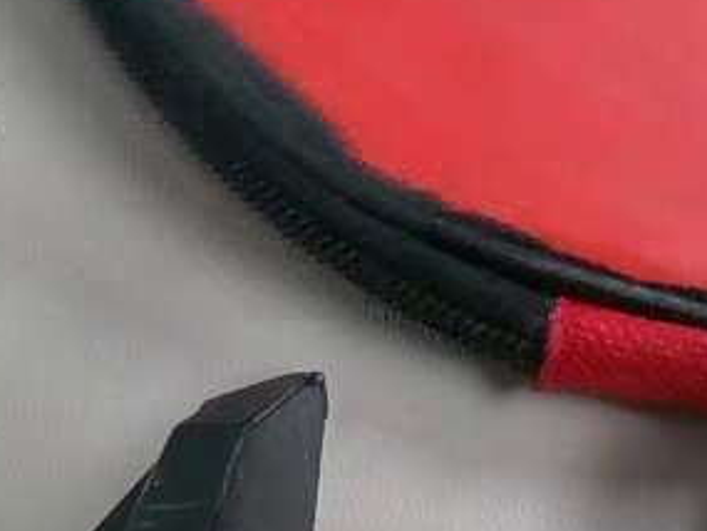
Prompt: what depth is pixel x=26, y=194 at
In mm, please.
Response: Roughly 127 mm.

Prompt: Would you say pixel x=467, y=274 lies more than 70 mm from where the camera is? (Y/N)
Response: Y.

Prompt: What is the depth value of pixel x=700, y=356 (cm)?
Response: Its depth is about 10.5 cm.

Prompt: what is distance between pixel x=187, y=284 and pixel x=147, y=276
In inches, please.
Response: Looks like 0.2 in.

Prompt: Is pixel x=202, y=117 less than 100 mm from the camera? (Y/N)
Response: N.

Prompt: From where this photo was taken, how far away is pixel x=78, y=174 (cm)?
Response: 12.7 cm, roughly.

